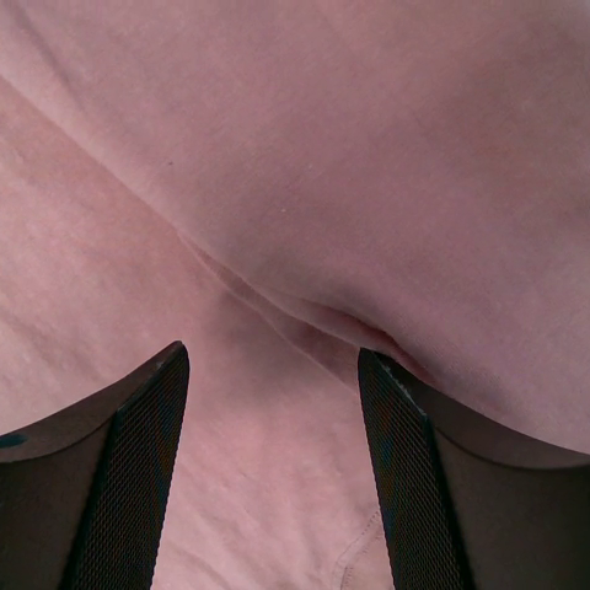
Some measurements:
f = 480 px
Measured along the approach axis, the fingertips are short of the fabric located at (x=284, y=184) by 0.026 m.
The side offset from the fingertips to the fabric located at (x=284, y=184) works out to 0.004 m to the right.
